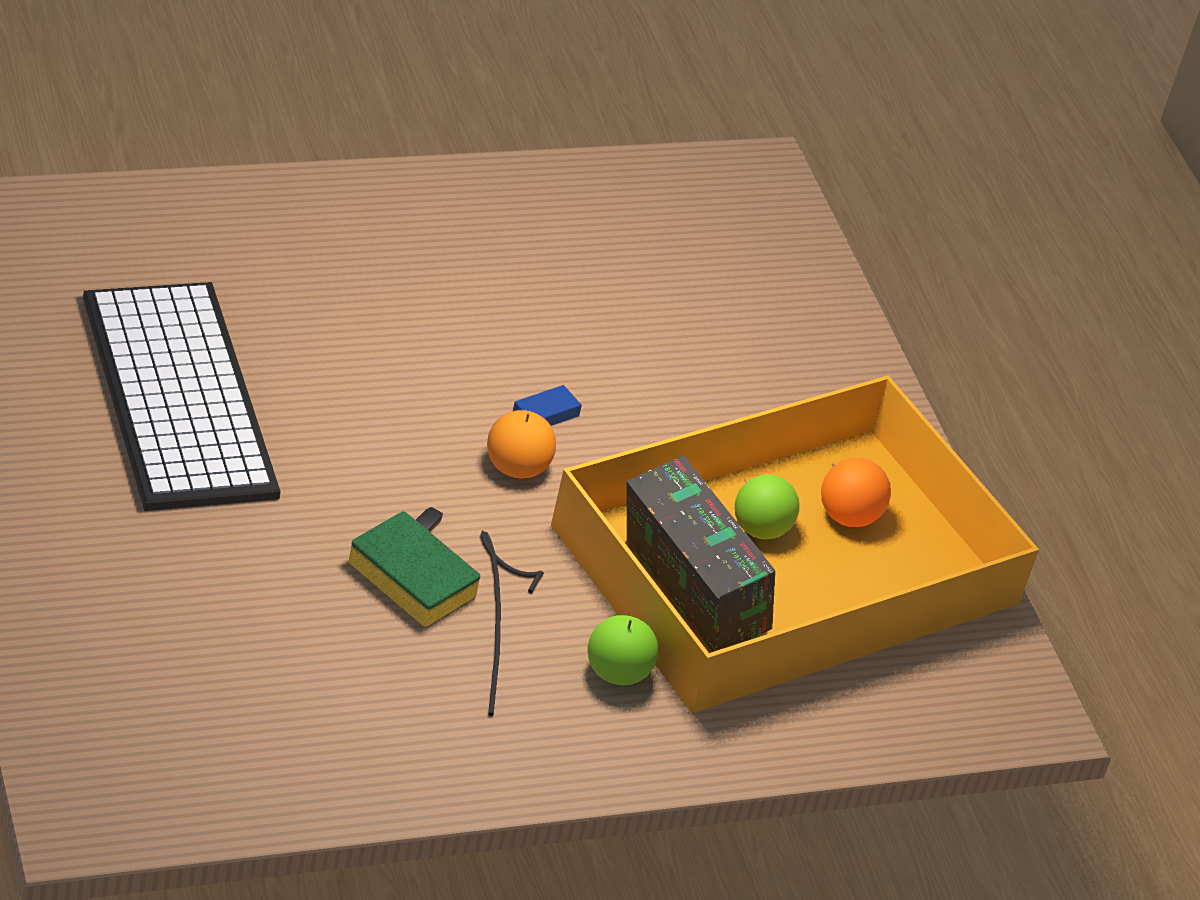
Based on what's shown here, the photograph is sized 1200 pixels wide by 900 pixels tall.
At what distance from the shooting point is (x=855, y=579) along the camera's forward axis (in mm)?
3346

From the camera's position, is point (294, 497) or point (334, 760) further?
point (294, 497)

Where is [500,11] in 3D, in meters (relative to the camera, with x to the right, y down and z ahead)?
(-0.142, -0.627, 4.974)

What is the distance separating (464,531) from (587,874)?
0.669 m

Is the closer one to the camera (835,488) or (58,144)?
(835,488)

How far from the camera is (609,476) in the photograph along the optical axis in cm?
332.1

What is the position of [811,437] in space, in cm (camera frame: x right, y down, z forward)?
(21.0, -1.2, 345.7)

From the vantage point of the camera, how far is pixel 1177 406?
15.076 feet

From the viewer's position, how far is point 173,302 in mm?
3449

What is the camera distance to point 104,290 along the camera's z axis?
11.301 feet

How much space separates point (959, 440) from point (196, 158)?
1076mm

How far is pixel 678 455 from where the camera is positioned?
3357 mm

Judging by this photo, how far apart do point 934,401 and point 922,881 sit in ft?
2.688

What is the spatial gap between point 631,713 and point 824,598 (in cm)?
25.7

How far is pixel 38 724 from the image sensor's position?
119.68 inches

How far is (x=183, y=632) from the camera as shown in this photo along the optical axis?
3149 millimetres

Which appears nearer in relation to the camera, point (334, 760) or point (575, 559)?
point (334, 760)
